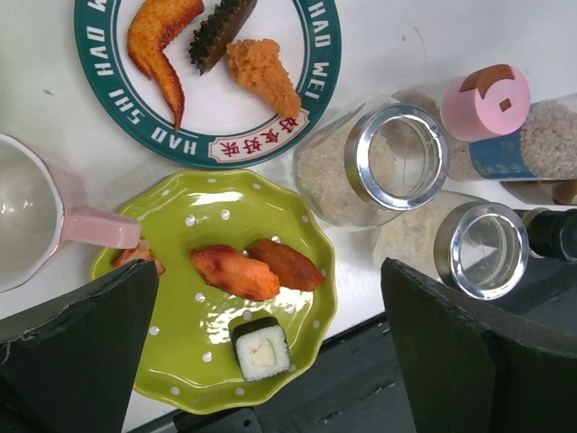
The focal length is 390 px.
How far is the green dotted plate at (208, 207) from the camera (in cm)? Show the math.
True size ≈ 19.1 cm
Edge pixels: (222, 171), (240, 406)
Apparent size = √((240 - 222)² + (406 - 171)²) = 236 px
Distance = focal length × true size / apparent size = 390 × 19.1 / 236 = 31.6 cm
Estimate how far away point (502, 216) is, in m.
0.27
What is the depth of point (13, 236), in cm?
27.5
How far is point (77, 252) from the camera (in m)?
0.30
